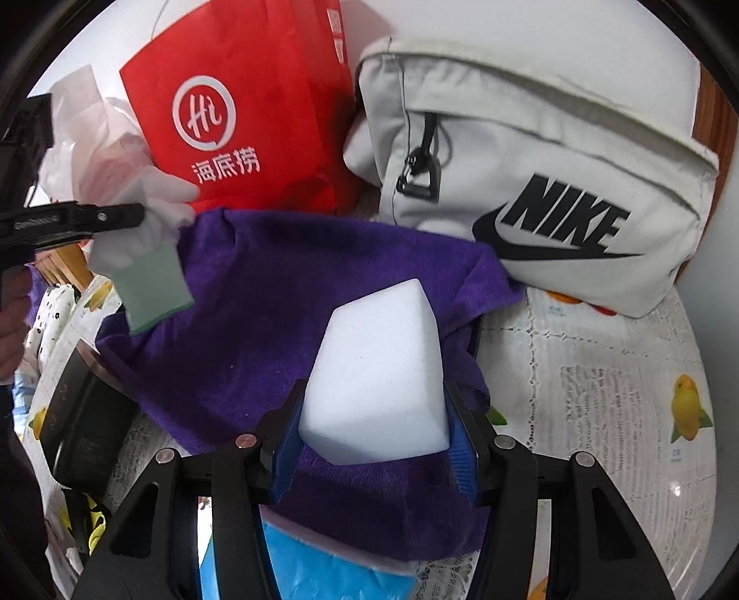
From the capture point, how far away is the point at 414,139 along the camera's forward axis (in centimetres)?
17.6

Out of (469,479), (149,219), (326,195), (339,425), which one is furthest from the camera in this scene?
(326,195)

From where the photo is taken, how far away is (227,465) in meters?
0.06

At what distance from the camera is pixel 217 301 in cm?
23.6

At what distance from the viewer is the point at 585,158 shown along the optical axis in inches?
5.01

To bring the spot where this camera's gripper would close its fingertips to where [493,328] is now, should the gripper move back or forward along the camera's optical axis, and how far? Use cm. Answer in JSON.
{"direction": "forward", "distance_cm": 6.6}

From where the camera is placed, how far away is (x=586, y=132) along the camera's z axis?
0.397ft

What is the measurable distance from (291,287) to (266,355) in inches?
2.63

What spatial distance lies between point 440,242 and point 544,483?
18.0 centimetres

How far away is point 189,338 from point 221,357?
0.05 m

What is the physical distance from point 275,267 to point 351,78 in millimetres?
223

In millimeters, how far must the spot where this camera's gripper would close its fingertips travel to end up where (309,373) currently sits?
71

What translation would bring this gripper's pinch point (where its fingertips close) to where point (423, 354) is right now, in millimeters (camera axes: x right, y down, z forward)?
(16, -22, -30)

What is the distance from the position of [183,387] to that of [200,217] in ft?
0.69

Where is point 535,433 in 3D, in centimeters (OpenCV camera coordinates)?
(10.0, 7.5, 14.6)

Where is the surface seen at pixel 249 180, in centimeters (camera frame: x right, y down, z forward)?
(-12.9, -13.6, 24.7)

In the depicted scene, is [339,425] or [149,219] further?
[149,219]

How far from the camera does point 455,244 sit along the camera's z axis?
20.3cm

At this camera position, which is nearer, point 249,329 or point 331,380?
point 331,380

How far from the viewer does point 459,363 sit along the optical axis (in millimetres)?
145

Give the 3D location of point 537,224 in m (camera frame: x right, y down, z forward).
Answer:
(0.109, -0.060, 0.162)

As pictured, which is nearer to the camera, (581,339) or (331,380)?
(331,380)

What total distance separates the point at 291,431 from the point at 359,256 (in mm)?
177

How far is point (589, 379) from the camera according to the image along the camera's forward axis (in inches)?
6.29

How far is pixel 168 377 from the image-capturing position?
7.42 inches

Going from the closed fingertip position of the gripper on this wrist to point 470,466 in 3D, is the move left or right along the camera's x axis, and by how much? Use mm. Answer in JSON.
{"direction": "right", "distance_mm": 25}

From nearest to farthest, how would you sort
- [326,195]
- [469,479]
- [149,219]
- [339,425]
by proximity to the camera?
1. [469,479]
2. [339,425]
3. [149,219]
4. [326,195]
